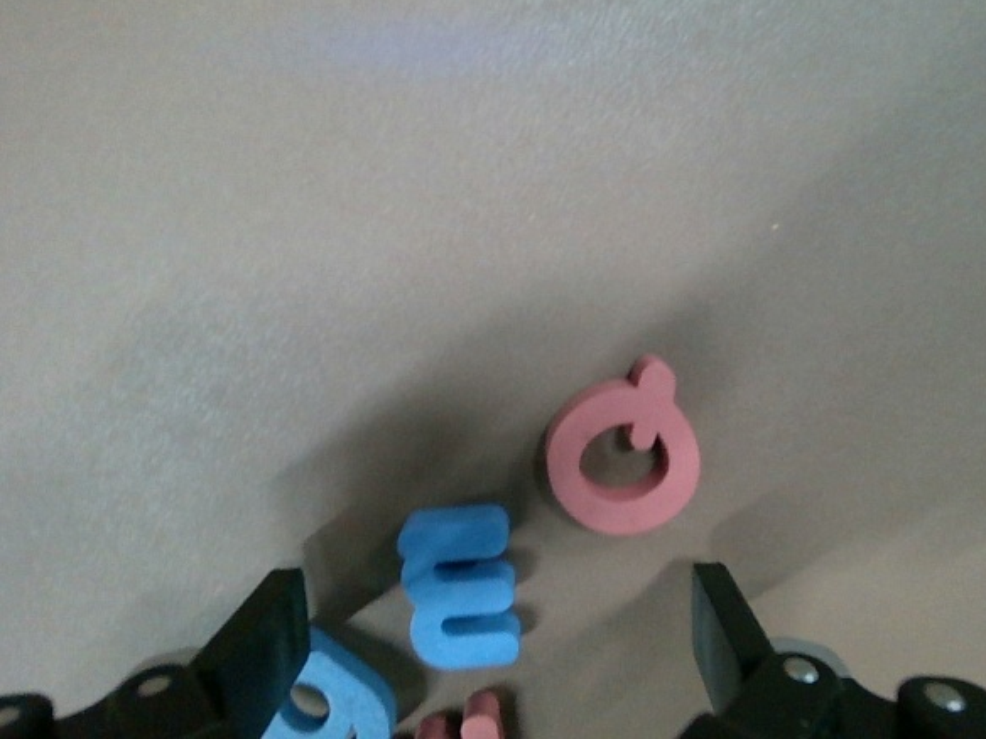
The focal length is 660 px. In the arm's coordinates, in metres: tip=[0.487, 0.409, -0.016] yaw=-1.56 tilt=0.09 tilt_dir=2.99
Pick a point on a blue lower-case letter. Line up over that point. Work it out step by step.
Blue lower-case letter: pixel (358, 695)
Going straight down, the gripper lands at: (501, 574)
Offset right in the picture: about -0.031 m
Offset up in the picture: about -0.018 m
Picture right, in the arm's axes = (cos(yaw), sin(yaw)) = (cos(-1.56), sin(-1.56)) = (0.011, -1.000)
Picture up, in the arm's axes = (-sin(yaw), cos(yaw)) = (1.000, 0.011)
Move = offset right * picture right + offset up * picture up = -0.031 * (0.011, -1.000) + (-0.018) * (1.000, 0.011) = (-0.018, 0.031) m
New position = tip + move = (0.487, 0.409) + (-0.018, 0.031) = (0.469, 0.440) m
Length of the move = sqrt((-0.018)^2 + 0.031^2) = 0.036 m
Lined up before the move (within 0.02 m)? 0.036 >= 0.02, so no
